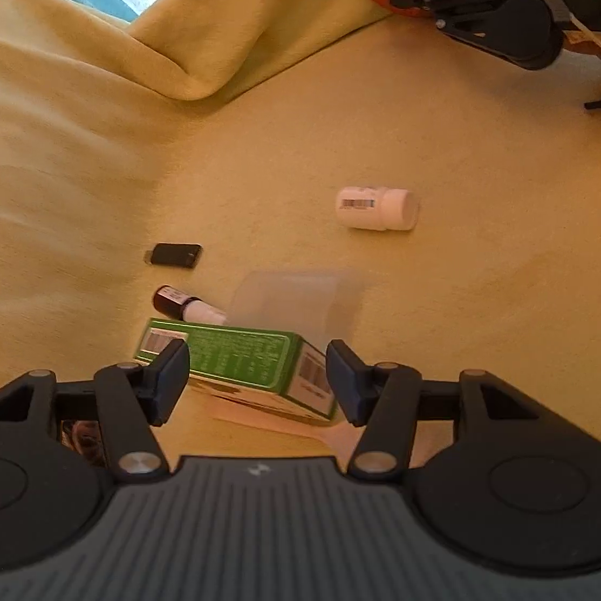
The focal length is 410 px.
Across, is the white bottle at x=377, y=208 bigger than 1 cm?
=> Yes
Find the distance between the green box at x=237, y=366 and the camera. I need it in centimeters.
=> 18.1
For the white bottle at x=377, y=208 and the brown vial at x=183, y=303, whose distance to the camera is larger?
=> brown vial
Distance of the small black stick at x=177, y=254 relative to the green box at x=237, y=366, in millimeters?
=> 193
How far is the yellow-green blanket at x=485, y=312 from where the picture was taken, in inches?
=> 6.9
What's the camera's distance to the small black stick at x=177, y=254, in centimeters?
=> 35.6
